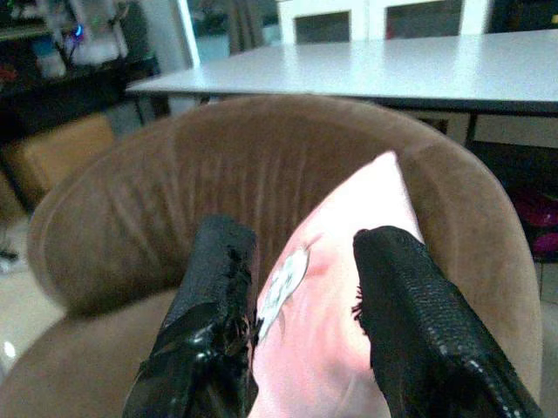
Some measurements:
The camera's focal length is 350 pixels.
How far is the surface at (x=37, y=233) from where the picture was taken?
~26.2 inches

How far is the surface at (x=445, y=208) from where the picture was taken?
~16.2 inches

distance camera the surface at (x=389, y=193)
~12.9 inches

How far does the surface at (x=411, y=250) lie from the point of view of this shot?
~3.2 inches

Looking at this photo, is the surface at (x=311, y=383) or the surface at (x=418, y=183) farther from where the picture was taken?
the surface at (x=418, y=183)

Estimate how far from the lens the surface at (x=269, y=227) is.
~24.7 inches

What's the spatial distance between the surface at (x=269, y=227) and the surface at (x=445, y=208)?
~11.9 inches

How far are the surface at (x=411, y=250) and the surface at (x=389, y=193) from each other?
~10.1 inches

